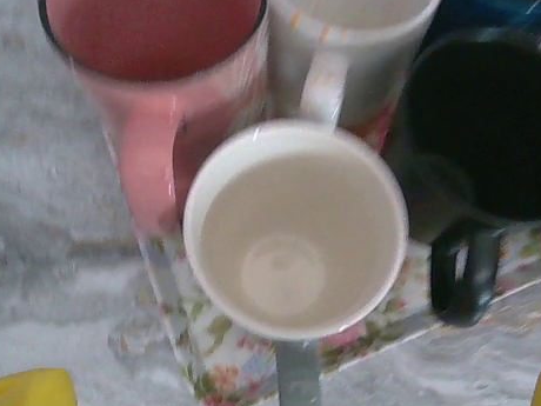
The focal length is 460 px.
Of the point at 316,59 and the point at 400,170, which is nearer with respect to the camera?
the point at 400,170

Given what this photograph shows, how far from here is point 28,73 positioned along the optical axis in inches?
12.17

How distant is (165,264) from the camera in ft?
0.857

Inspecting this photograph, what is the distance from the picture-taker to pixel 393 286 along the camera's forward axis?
0.854ft

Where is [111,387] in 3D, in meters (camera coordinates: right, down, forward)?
(-0.084, 0.097, 0.242)

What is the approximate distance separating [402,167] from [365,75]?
0.210ft

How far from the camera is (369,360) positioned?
24.9 centimetres

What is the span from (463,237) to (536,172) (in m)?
0.053

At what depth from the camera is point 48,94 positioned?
0.997 ft

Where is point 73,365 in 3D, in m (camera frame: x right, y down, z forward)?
(-0.104, 0.086, 0.246)

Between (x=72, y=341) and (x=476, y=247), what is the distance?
0.209m

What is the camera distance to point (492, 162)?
236 millimetres

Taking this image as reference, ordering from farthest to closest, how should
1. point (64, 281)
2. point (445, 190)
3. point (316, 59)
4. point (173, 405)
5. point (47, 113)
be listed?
point (47, 113) > point (64, 281) > point (173, 405) > point (316, 59) > point (445, 190)

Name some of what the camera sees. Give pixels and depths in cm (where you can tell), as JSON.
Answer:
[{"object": "floral tray", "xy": [214, 368], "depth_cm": 24.3}, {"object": "grey mug", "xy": [293, 227]}]

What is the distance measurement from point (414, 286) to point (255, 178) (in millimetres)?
123

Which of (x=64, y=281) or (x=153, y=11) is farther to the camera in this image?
(x=64, y=281)

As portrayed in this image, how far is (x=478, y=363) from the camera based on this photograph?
249 mm

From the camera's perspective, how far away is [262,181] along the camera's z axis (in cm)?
20.3
